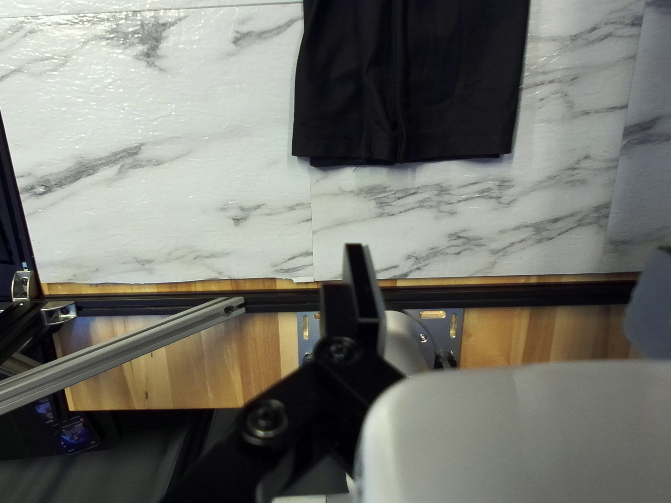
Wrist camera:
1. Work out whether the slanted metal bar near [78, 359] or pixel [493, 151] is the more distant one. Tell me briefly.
The more distant is pixel [493, 151].
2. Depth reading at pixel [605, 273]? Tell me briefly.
Looks like 55.1 cm.
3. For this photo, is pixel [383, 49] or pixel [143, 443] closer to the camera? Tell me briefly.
Pixel [383, 49], it seems.
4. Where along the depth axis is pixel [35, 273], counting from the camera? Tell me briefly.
The depth is 52.7 cm.
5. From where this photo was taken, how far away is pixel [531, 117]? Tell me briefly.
Close to 49.3 cm.
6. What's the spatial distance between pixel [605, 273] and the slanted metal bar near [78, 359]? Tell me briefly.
It comes to 53.5 cm.
